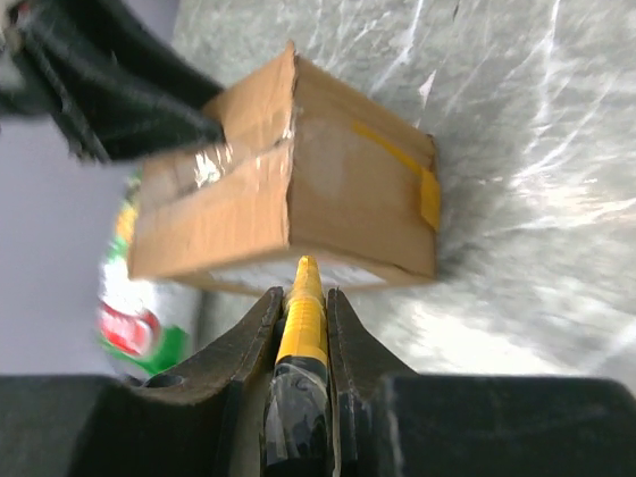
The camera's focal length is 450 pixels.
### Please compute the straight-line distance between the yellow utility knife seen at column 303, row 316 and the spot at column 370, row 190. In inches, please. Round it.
6 in

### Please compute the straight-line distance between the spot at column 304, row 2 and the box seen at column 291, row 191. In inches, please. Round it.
13 in

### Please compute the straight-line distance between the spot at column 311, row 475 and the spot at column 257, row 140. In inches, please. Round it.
8 in

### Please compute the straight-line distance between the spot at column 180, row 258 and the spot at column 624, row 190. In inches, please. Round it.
11 in

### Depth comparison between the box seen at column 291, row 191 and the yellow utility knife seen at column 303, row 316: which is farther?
the box

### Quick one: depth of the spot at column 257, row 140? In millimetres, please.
255 mm

